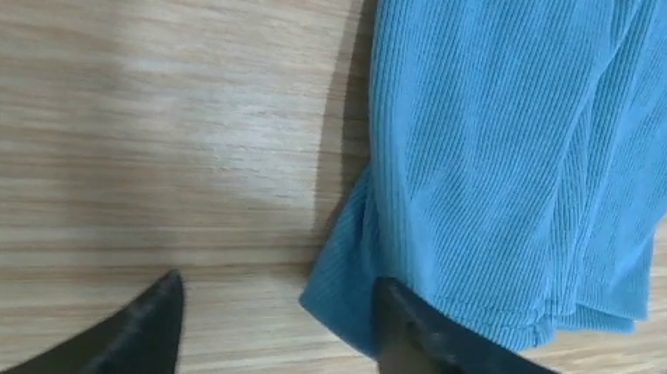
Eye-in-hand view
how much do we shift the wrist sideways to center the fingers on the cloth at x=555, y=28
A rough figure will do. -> right by 8 cm
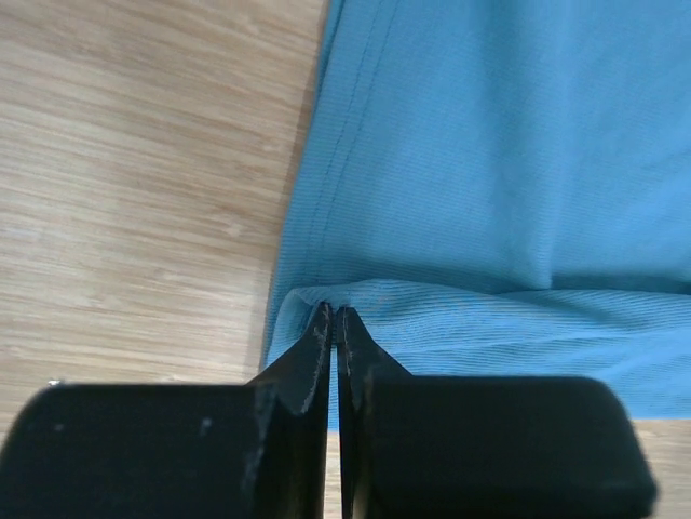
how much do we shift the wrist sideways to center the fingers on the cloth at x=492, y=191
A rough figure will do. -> right by 6 cm
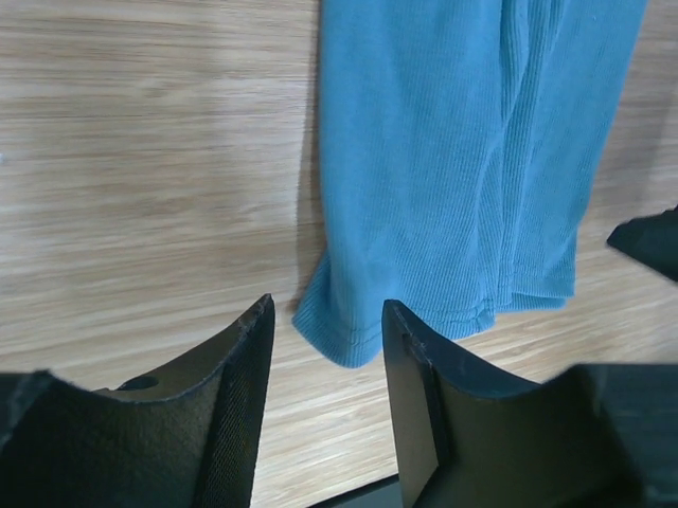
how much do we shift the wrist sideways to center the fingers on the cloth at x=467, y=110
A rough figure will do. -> right by 6 cm
